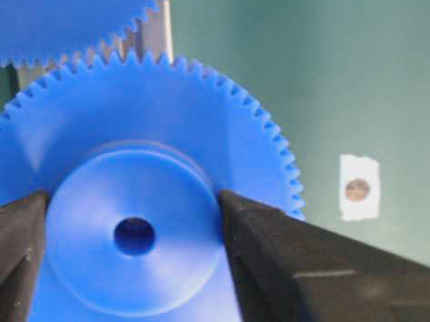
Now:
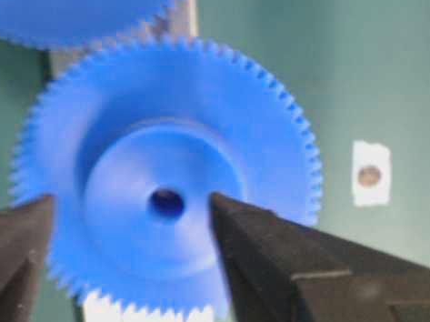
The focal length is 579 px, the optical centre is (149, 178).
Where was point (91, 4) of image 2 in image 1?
[55, 18]
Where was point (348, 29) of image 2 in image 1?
[333, 38]
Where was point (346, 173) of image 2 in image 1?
[333, 187]
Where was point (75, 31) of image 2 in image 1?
[40, 47]
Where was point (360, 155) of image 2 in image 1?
[347, 168]
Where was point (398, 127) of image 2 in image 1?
[387, 139]
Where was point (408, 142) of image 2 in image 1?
[397, 154]
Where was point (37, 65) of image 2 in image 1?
[6, 80]
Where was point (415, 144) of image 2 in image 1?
[404, 156]
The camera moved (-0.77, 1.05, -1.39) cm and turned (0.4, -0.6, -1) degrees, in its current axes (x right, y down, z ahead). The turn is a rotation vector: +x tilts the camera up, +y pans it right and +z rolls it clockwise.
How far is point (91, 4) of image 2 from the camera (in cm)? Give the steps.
Match in image 1: (55, 18)
Lens distortion: small
Corrected for the turn = (55, 18) rotated by (-0.4, 0.6, 1) degrees = (64, 21)
Shift in x = 64 - 91 = -27 px
Pixels from centre = 64 - 149 = -85 px
Depth = (focal length · move right - pixels from centre · move ahead) / shift = (579 · (-0.77) - (-85) · (-1.39)) / (-27) = (-445.83 - 118.15) / (-27) = -563.98 / (-27) = 20.9 cm
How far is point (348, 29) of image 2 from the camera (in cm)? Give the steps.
Match in image 1: (333, 38)
Lens distortion: small
Corrected for the turn = (333, 38) rotated by (-0.4, 0.6, 1) degrees = (342, 45)
Shift in y = 45 - 29 = 16 px
Pixels from centre = 45 - 178 = -133 px
Depth = (focal length · move down - pixels from centre · move ahead) / shift = (579 · 1.05 - (-133) · (-1.39)) / 16 = (607.95 - 184.87) / 16 = 423.08 / 16 = 26.4 cm
